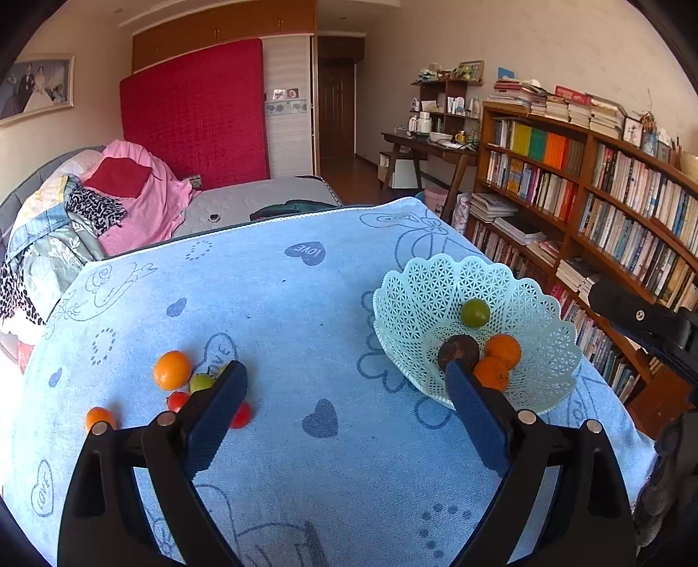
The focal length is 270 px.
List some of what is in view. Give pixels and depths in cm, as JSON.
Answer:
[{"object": "dark brown fruit", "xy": [458, 351], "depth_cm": 22.5}, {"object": "pale green lattice basket", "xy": [436, 279], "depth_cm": 30.9}, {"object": "green fruit", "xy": [476, 313], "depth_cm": 27.0}, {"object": "blue cloth", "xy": [306, 305], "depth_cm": 32.6}]

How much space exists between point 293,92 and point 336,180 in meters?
1.34

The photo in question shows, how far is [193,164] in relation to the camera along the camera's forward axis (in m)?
2.41

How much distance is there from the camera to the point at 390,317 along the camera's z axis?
0.857ft

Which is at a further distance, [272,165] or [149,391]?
[272,165]

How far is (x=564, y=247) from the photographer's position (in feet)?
3.29

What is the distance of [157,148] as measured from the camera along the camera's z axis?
218.4 cm

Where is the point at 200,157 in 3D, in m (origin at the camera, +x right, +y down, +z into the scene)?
(-1.615, -1.438, 2.392)

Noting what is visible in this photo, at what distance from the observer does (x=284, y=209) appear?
1.00m

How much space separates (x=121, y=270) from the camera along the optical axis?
1.264 feet

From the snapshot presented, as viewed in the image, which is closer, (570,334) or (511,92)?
(570,334)

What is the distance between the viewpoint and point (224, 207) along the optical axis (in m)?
1.60

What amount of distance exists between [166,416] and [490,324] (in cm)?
32.0

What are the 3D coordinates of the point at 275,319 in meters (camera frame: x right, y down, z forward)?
(-0.084, 0.037, 0.308)

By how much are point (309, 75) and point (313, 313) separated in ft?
11.33

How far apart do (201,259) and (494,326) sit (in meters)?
0.46

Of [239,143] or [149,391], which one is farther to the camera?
[239,143]

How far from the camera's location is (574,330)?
0.20 m
